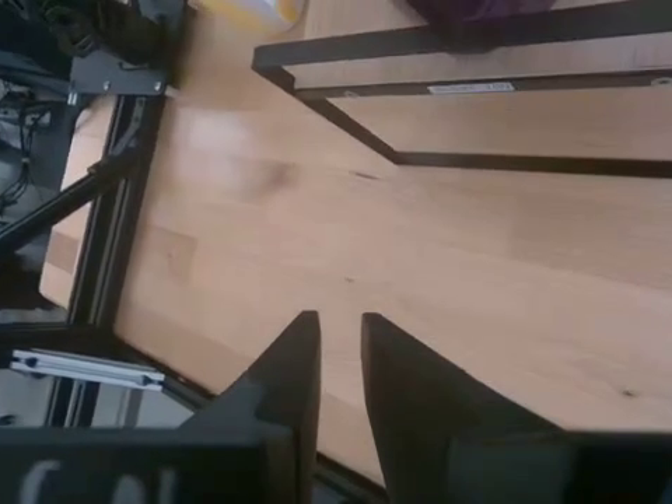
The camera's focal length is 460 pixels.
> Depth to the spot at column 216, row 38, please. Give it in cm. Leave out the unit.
49
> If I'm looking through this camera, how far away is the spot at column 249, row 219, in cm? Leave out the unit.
44
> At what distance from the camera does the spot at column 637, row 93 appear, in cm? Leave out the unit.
29
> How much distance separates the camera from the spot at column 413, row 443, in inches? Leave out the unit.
3
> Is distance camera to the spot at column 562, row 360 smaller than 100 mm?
nope
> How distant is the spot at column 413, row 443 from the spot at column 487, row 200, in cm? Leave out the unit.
29
